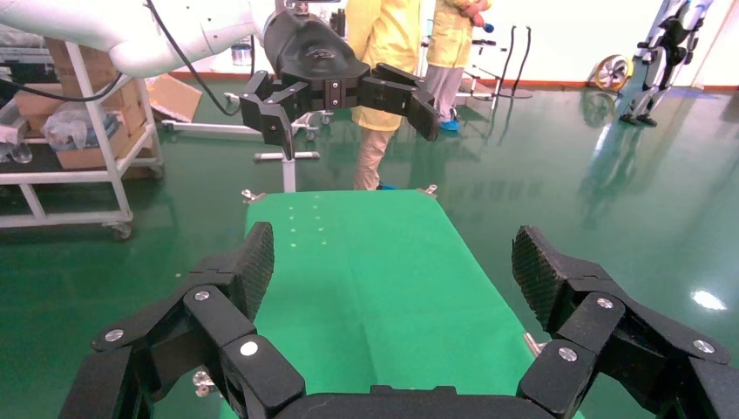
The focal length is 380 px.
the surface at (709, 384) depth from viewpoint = 8.0 cm
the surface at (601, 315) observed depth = 9.7 cm
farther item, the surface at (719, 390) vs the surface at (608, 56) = the surface at (608, 56)
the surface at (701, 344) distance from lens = 8.9 cm
